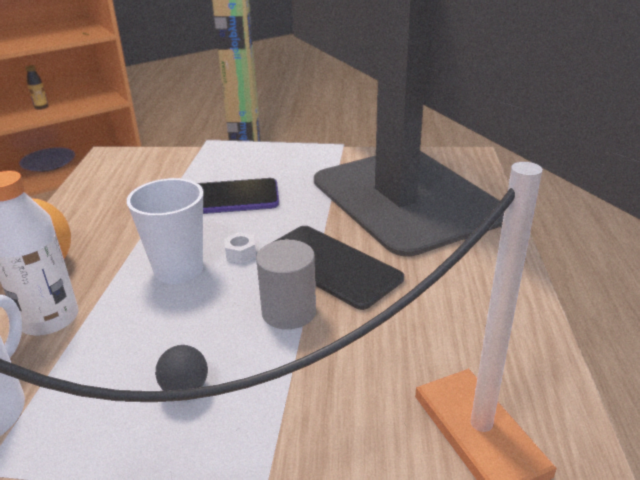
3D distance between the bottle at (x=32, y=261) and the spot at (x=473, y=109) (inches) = 17.0
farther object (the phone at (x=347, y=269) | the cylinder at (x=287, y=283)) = phone
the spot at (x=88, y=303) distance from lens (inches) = 24.0
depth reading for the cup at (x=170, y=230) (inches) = 23.2
